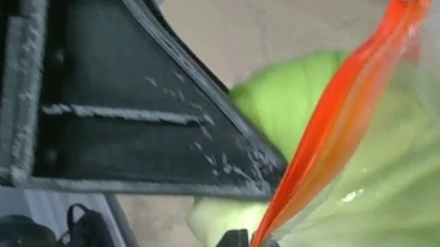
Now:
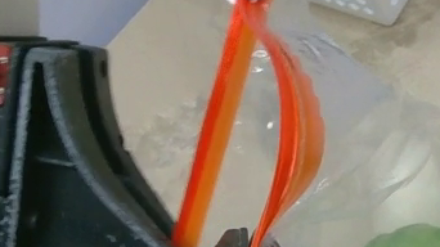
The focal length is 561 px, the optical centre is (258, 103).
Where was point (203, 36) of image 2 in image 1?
[241, 16]
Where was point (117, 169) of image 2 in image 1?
moved
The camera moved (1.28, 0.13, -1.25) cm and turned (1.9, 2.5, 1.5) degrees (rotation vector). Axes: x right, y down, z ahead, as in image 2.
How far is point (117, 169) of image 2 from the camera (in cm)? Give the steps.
Match in image 1: it moved, so can't triangulate
Estimated depth ≈ 21.5 cm
